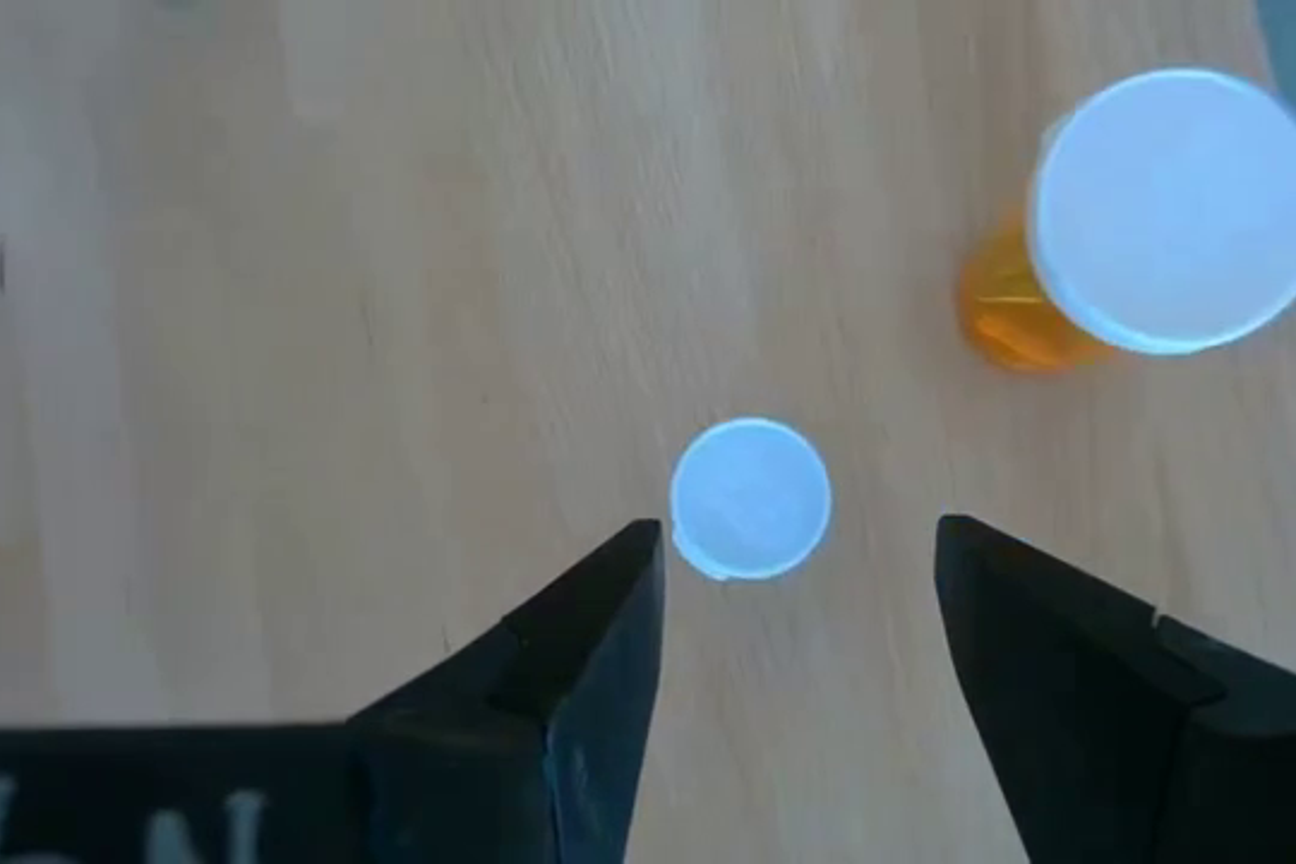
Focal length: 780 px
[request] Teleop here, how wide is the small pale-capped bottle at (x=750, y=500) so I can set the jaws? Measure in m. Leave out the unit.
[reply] 0.025
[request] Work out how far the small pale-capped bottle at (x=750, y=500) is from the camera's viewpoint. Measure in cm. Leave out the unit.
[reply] 12.1
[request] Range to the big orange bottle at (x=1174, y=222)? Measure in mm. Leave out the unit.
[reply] 115
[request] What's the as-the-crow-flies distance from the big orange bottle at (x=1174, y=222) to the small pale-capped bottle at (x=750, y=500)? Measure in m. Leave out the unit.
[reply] 0.077
